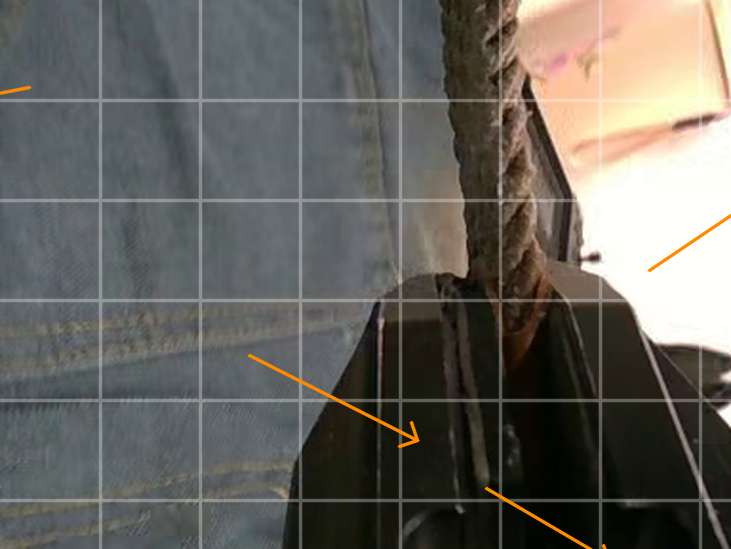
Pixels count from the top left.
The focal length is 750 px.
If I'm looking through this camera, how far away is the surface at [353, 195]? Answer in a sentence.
The depth of the surface at [353, 195] is 11.1 inches.
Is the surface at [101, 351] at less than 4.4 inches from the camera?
No.
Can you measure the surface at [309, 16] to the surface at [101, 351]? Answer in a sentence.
A straight line from the surface at [309, 16] to the surface at [101, 351] would be 6.4 inches long.
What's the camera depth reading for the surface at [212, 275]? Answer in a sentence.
Judging by eye, the surface at [212, 275] is 8.4 inches from the camera.
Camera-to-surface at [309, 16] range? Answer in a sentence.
Judging by eye, the surface at [309, 16] is 11.3 inches from the camera.
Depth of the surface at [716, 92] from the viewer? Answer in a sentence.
The depth at the surface at [716, 92] is 21.0 inches.
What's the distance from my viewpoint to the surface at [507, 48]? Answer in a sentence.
From the viewpoint of this photo, the surface at [507, 48] is 3.0 inches away.
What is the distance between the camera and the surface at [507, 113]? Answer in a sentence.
The camera is separated from the surface at [507, 113] by 3.0 inches.
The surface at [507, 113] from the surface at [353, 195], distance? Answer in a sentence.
The surface at [353, 195] lies at a distance from the surface at [507, 113] of about 8.1 inches.
